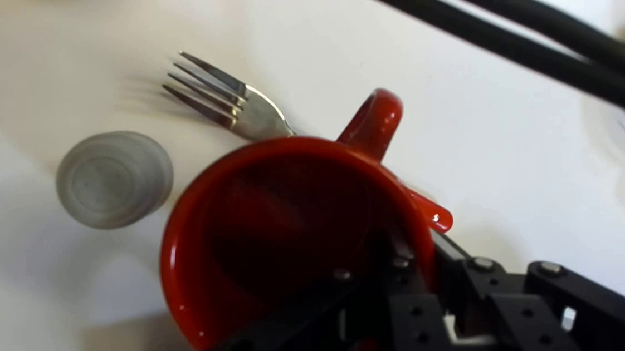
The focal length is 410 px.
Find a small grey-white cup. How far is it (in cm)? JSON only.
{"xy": [115, 171], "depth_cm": 15.1}
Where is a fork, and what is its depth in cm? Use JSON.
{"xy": [236, 107], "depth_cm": 22.8}
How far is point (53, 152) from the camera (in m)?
0.203
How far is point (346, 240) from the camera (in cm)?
19.1
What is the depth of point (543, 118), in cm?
31.1
